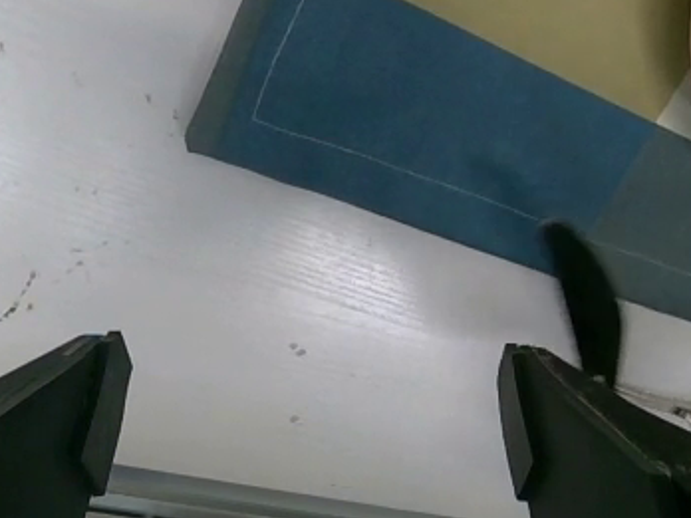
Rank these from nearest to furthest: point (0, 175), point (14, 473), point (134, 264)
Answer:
point (14, 473) < point (0, 175) < point (134, 264)

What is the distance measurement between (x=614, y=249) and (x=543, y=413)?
0.260m

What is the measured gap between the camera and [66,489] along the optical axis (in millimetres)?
127

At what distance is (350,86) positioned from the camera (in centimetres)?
29.8

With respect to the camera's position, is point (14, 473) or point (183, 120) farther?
point (183, 120)

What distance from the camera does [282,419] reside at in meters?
0.373

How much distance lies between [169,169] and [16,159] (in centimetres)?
5.5

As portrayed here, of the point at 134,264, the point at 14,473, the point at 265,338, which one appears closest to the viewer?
the point at 14,473

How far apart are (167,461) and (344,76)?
0.199 m

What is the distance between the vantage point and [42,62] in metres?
0.269

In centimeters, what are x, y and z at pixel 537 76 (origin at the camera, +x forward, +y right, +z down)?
(31.6, 7.7, -7.4)

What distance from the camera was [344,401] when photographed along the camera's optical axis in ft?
1.235

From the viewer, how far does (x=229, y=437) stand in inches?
14.58

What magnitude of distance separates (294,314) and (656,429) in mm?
252

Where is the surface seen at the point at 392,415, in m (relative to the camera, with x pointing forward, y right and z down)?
(0.388, 0.023, 0.078)

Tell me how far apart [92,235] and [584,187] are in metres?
0.211

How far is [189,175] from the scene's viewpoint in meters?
0.302

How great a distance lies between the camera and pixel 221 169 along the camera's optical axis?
11.97 inches

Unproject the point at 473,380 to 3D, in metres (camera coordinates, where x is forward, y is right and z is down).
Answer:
(0.389, 0.064, 0.061)

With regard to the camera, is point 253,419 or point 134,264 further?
point 253,419

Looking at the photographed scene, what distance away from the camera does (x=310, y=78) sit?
29.2 cm

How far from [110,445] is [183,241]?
172 millimetres

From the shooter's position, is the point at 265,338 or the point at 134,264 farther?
the point at 265,338
